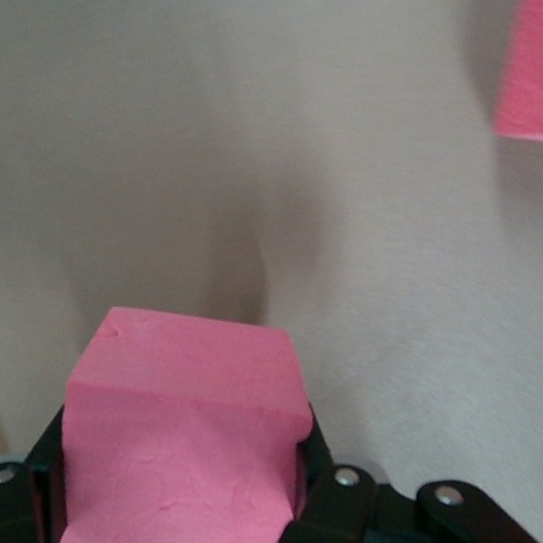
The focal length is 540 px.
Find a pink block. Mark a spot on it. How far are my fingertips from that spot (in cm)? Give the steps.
Where the fingertips would meet: pixel (187, 445), depth: about 16.4 cm
Pink block: pixel (186, 415), depth: about 12.3 cm
Ahead = object depth - fingertip depth = 12.3 - 16.4 = -4.1 cm
Right of the fingertips: about 0.2 cm
Down from the fingertips: about -2.3 cm
Distance = sqrt(ahead^2 + right^2 + down^2) = sqrt((-4.1)^2 + 0.2^2 + (-2.3)^2) = 4.7 cm
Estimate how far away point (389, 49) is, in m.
0.181
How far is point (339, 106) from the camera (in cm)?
18.6
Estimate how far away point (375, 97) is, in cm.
18.4
